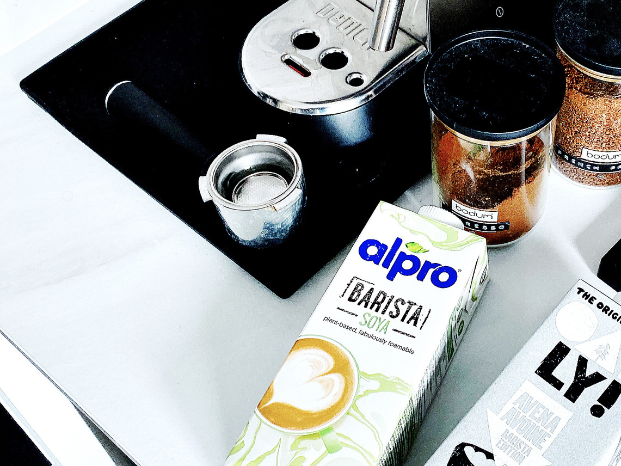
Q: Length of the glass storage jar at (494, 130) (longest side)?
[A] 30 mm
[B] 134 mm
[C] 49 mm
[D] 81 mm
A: B
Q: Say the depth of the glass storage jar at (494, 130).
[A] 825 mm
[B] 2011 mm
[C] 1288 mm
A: A
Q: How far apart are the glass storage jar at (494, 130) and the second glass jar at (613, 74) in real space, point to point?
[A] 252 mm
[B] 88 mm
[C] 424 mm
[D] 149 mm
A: B
